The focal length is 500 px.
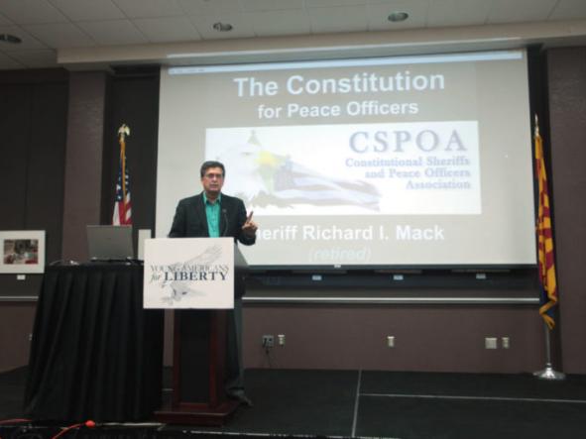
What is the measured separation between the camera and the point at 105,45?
525cm

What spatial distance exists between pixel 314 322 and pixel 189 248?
2.47m

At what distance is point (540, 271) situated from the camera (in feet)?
14.6

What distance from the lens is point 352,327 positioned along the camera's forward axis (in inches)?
193

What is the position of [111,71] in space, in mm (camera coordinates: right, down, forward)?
(-1992, -1622, 5506)

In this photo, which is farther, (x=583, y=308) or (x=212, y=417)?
(x=583, y=308)

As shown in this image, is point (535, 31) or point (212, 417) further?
point (535, 31)

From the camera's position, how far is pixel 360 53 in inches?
198

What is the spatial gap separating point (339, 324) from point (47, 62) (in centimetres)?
435

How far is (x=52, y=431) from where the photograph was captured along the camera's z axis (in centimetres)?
278

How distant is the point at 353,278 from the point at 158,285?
2553 mm

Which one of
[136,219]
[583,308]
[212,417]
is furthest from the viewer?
[136,219]

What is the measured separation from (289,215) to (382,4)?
213cm

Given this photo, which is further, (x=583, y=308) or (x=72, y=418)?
(x=583, y=308)

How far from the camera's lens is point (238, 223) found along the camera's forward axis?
331 cm

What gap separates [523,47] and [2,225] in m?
5.88

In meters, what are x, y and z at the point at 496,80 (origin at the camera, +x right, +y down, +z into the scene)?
(1.99, -1.36, 4.88)

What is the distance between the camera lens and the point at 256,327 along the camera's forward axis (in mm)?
5019

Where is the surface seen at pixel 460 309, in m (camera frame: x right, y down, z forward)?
(1.61, 0.87, 4.79)

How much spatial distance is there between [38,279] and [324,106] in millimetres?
3686

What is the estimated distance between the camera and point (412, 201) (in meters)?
4.85

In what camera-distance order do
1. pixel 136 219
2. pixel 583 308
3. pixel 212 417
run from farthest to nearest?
pixel 136 219
pixel 583 308
pixel 212 417

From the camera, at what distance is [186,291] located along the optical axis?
2.73 metres
